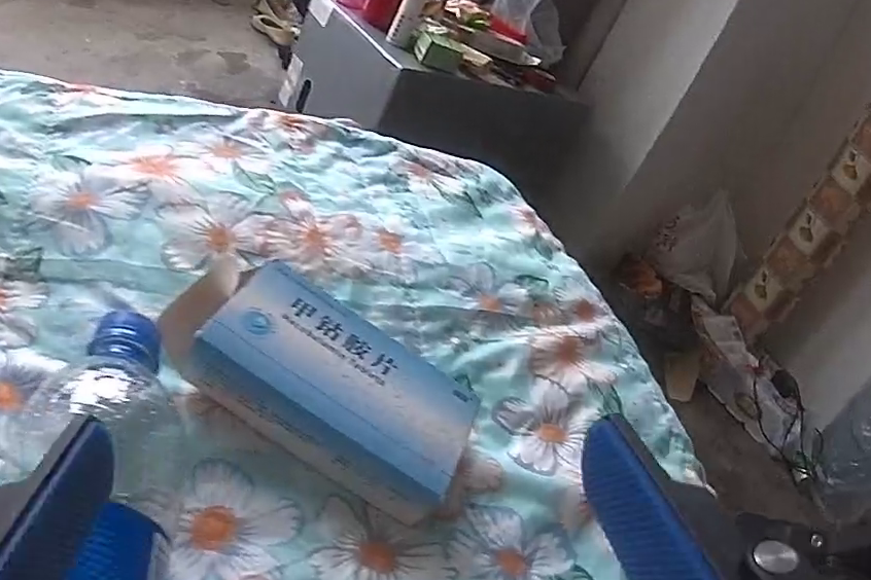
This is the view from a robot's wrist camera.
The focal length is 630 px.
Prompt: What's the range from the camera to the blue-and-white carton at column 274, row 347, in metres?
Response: 0.272 metres

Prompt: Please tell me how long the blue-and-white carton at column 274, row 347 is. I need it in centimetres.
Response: 14.3 centimetres

